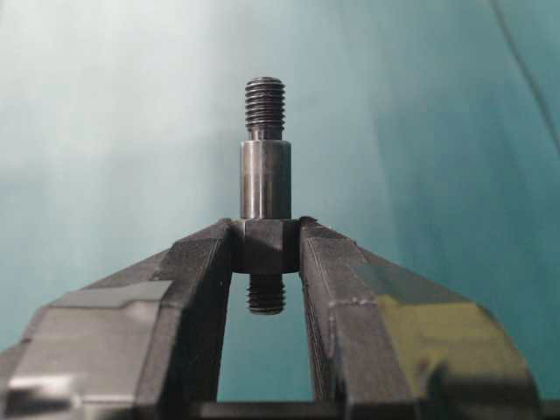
Prompt: More than 31 in between the camera and the spot at pixel column 210, row 57?
Response: no

Prompt: Camera distance of the shaft near column 265, row 175 in inches? Digits only.
Response: 6.2

Prompt: Which is the closer of the two, the spot at pixel column 408, row 40 or the spot at pixel column 270, row 116?
Response: spot at pixel column 270, row 116

